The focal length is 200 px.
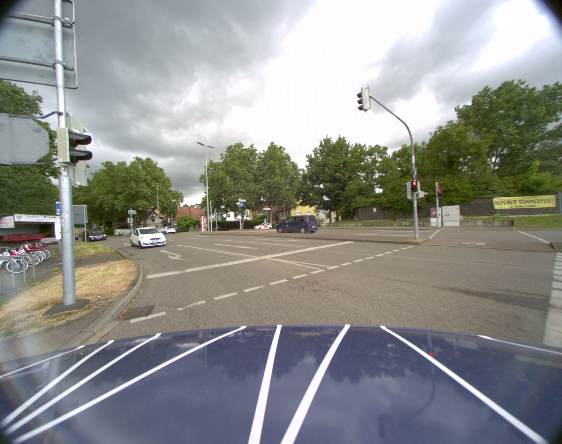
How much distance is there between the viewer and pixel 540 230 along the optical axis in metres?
13.7

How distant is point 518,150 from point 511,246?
30.1m

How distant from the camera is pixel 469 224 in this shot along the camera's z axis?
1718 centimetres

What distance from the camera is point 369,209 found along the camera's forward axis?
956 inches

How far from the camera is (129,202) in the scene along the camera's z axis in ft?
153

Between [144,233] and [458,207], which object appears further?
[458,207]

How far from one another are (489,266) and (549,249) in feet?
14.1

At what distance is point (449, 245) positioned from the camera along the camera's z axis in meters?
9.92

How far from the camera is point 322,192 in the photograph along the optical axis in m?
31.2

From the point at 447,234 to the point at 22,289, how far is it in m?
21.5

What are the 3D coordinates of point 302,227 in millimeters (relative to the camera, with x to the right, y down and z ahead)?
(2044, 550, 18864)

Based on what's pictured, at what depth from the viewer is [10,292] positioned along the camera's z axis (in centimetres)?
572

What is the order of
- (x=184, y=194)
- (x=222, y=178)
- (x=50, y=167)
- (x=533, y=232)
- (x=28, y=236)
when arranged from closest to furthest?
(x=50, y=167) → (x=533, y=232) → (x=28, y=236) → (x=222, y=178) → (x=184, y=194)

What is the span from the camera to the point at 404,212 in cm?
2153

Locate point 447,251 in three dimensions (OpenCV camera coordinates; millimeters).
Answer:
(7209, 1301, 8762)

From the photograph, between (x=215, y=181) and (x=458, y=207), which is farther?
(x=215, y=181)

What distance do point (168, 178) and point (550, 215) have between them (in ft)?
232

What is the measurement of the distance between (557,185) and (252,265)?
27305 mm

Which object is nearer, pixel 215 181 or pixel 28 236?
pixel 28 236

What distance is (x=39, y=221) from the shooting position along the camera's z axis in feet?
59.0

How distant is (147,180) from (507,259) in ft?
191

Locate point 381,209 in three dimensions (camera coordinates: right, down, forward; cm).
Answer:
(1142, -143, 2290)

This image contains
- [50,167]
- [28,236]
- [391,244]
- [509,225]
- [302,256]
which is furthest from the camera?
[28,236]
